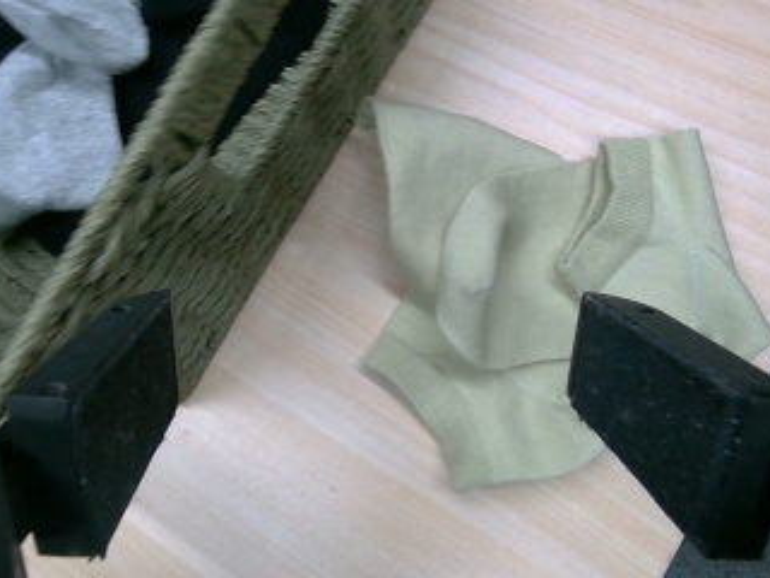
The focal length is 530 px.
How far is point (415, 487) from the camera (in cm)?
21.7
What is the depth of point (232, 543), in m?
0.227
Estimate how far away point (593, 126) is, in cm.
22.3
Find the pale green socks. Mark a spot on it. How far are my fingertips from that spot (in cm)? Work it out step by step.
Where the fingertips would meet: at (370, 319), depth ≈ 11.2 cm
Pale green socks: at (528, 316), depth ≈ 21.8 cm
Forward = object depth - fingertip depth = 21.8 - 11.2 = 10.6 cm
Right of the fingertips ≈ 7.4 cm
Down from the fingertips ≈ 0.5 cm
Total distance = sqrt(forward^2 + right^2 + down^2) = sqrt(10.6^2 + 7.4^2 + 0.5^2) = 12.9 cm
